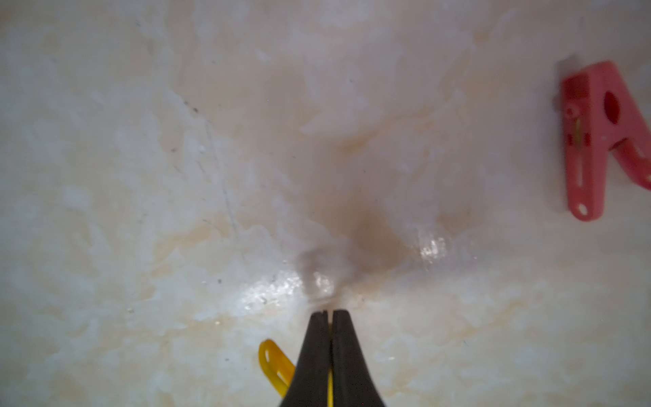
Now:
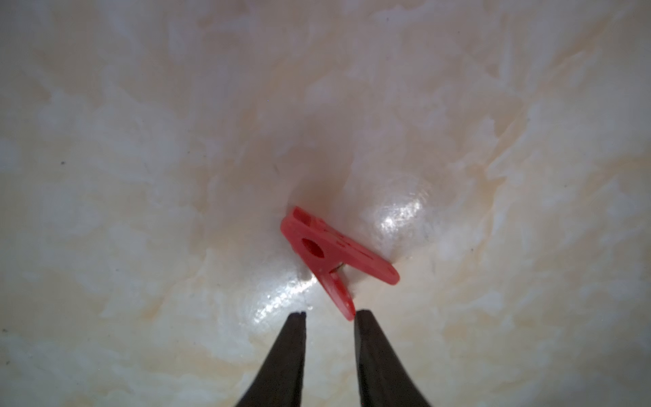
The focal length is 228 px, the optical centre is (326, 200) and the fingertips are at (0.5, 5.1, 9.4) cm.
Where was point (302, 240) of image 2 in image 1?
[605, 94]
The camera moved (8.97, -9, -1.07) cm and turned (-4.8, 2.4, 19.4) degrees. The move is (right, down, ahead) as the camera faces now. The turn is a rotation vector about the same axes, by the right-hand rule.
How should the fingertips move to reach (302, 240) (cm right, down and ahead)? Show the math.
Same point in image 1: (605, 94)
Lens distortion: small
Corrected for the turn = (605, 94) rotated by (4.8, -2.4, -19.4) degrees = (544, -12)
Shift in y = -12 - 240 = -252 px
Pixels from centre = -12 - 200 = -212 px
Depth = (focal length * move down - pixels from centre * move ahead) / shift = (228 * (-9) - (-212) * (-1.07)) / (-252) = (-2052 - 226.84) / (-252) = -2278.84 / (-252) = 9.0 cm
Right of the camera = (x - centre x) * depth / focal length = (302 - 326) * 9.0 / 228 = -0.9 cm
Down from the camera = (y - centre y) * depth / focal length = (240 - 200) * 9.0 / 228 = 1.6 cm
Offset = (right, down, depth) - fingertips = (-0.9, 1.6, 9.0) - (0.5, 5.1, 9.4) = (-1.4, -3.5, -0.4) cm
Between the fingers? no
